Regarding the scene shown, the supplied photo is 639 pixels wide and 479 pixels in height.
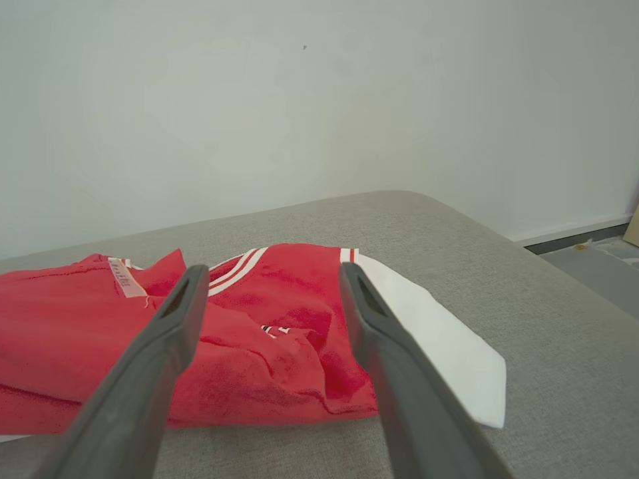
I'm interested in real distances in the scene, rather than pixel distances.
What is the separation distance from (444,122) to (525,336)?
0.556 meters

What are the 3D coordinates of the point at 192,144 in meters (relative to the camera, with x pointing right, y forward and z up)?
(-0.227, 0.572, 0.169)

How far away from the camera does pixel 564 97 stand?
0.753 m

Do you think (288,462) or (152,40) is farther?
(152,40)

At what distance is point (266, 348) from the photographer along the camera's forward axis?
0.181 m

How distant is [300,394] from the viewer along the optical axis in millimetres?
168

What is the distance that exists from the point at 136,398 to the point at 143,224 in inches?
24.51

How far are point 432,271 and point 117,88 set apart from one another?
21.34 inches

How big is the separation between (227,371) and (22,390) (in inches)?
4.48

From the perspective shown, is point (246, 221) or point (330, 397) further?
point (246, 221)

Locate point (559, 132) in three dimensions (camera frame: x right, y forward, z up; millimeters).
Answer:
(534, 788, 239)

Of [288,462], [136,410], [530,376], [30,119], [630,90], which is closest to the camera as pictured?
[136,410]

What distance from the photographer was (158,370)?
68 millimetres

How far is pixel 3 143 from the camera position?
479 mm

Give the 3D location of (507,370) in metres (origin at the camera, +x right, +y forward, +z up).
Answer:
(0.120, 0.213, -0.084)

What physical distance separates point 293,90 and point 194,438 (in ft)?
1.837

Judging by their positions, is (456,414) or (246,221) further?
(246,221)

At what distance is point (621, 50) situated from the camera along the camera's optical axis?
29.27 inches

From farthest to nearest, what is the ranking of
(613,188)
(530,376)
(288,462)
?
(613,188) > (530,376) > (288,462)

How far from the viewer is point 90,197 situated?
21.78 inches

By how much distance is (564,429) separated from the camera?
17.7 centimetres

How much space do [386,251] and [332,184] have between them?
36.4 centimetres

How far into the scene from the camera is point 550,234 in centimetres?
92.2
